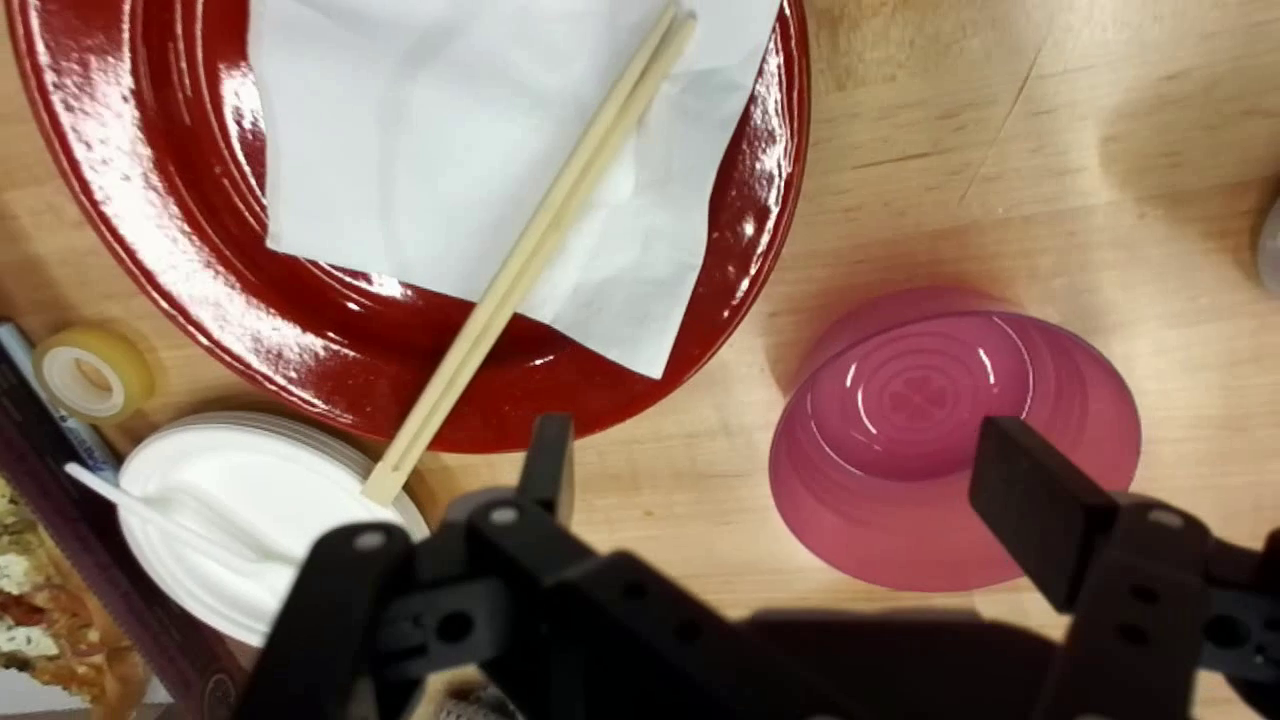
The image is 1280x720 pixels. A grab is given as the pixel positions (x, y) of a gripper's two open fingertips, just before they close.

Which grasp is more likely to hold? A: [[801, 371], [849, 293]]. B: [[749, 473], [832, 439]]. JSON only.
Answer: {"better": "B", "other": "too_narrow"}

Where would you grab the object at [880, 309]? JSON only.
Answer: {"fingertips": [[741, 451], [829, 439]]}

